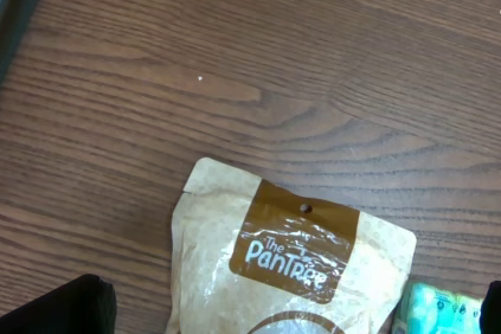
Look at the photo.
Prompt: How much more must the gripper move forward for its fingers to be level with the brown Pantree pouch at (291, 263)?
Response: 4.3 inches

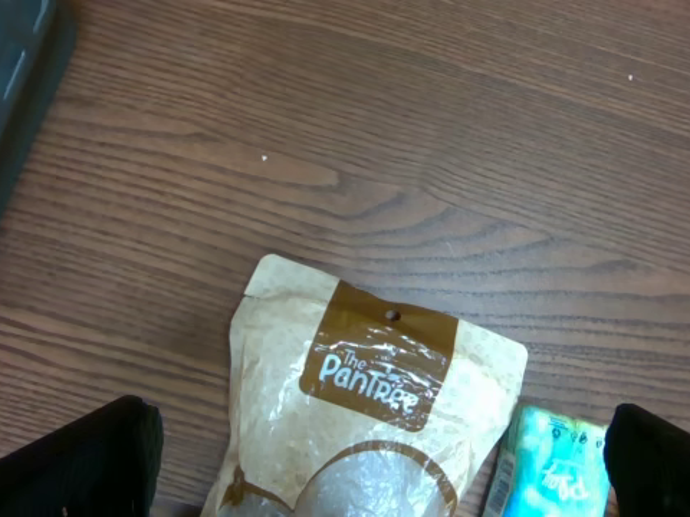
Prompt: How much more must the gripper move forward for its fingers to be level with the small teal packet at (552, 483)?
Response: 3.4 inches

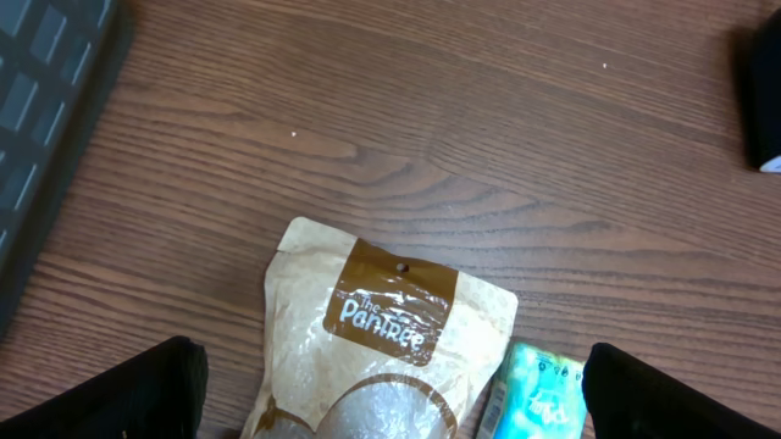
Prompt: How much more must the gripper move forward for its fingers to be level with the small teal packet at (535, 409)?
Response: 3.4 inches

